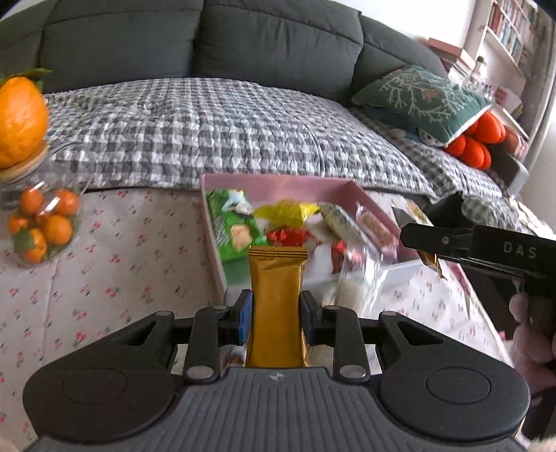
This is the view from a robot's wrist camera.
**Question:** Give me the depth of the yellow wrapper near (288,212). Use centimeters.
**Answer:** 30.5

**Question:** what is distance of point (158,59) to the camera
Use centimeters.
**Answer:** 59.8

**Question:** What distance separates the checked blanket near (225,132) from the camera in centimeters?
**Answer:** 38.9

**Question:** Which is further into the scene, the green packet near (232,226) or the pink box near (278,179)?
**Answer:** pink box

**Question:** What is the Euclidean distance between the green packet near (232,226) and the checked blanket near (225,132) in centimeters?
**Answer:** 20.2

